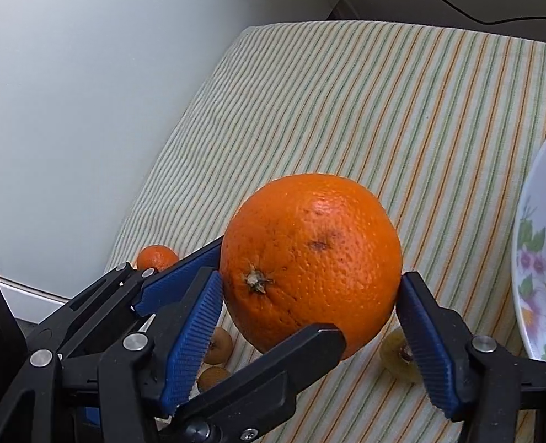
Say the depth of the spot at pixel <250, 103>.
The camera is separated from the spot at pixel <250, 103> by 32.6 cm.
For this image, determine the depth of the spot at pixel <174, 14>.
Seen from the camera, the spot at pixel <174, 14> lies at a depth of 37.4 cm.
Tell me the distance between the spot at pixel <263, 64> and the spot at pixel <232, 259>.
Measured in 3D, the distance from the spot at pixel <263, 64> to the spot at pixel <232, 259> is 28.9 cm.
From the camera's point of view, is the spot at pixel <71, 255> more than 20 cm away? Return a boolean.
true
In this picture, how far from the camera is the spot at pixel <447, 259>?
In this image, the depth of the spot at pixel <447, 259> is roughly 17.2 cm.
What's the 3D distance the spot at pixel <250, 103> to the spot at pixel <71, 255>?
distance from the spot at pixel <250, 103> to the spot at pixel <71, 255> is roughly 30.8 cm
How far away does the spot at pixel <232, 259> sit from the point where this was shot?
The camera depth at the spot at pixel <232, 259> is 11.6 cm.
